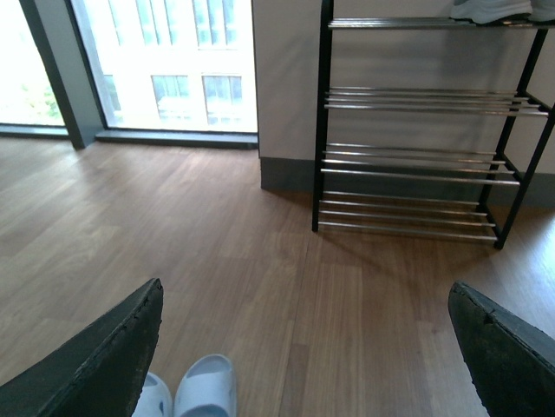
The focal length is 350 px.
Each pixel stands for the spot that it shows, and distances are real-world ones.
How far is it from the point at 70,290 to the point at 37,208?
18.71 inches

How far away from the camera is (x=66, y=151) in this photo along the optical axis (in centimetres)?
153.5

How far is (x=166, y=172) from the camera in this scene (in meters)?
1.339

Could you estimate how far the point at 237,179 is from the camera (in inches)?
50.09

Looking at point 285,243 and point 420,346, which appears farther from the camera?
point 285,243

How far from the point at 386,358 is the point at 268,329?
233 millimetres

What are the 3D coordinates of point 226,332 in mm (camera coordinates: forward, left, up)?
(700, 103, -243)

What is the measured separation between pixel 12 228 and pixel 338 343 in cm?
100.8

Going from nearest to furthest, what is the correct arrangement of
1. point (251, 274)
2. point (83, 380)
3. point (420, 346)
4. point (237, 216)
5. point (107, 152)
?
point (83, 380) → point (420, 346) → point (251, 274) → point (237, 216) → point (107, 152)

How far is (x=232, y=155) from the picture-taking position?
1.463 meters

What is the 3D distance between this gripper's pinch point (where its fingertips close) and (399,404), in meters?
0.592

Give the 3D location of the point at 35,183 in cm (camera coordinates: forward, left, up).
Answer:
(127.7, 90.5, 10.7)

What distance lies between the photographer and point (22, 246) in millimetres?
954

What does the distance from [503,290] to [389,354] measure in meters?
0.340

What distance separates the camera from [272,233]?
0.979 metres

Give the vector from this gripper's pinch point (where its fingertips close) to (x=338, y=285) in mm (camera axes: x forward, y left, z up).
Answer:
(702, -134, -146)

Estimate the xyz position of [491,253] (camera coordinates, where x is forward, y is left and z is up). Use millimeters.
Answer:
(897, -559, -106)

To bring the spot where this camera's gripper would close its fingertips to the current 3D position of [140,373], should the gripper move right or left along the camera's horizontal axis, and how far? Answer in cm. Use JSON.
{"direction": "left", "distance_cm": 4.2}

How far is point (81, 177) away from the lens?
51.80 inches

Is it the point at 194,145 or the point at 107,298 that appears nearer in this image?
the point at 107,298

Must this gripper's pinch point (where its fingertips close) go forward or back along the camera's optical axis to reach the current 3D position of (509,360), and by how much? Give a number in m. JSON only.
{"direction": "back", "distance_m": 0.024}

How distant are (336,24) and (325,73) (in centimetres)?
9.8

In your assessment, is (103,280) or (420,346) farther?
(103,280)

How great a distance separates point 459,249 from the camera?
907mm

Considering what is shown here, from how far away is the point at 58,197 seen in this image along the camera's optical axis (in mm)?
1182

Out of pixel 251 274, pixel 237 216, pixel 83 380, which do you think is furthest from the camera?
pixel 237 216

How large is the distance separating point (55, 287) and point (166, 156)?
2.518 feet
